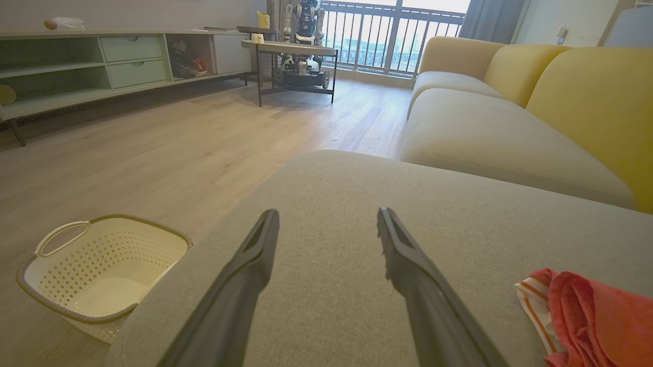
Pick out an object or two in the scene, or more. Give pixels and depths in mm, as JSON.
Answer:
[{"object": "basket", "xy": [102, 269], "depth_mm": 647}, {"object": "garment", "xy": [596, 315], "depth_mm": 169}, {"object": "yellow backrest", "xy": [592, 97], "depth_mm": 834}]

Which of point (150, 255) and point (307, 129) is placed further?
point (307, 129)

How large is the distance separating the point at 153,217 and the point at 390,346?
0.942 metres

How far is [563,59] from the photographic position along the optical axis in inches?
43.60

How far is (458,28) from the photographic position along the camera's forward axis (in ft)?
9.556

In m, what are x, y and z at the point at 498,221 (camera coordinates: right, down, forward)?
(0.233, 0.062, 0.333)

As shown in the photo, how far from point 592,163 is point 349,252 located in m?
0.805

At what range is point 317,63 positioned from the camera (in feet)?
9.000

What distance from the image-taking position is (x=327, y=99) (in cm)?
241.4

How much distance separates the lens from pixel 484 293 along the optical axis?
236mm

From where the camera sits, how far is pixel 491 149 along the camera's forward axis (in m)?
0.670

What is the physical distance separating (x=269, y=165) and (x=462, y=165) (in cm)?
85.4

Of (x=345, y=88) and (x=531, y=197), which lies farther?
(x=345, y=88)

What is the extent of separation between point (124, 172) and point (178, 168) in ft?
0.737

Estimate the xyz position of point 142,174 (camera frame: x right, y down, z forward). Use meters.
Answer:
(-0.812, -0.010, 1.093)

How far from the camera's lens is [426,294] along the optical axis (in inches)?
2.67

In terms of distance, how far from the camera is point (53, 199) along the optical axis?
2.955ft
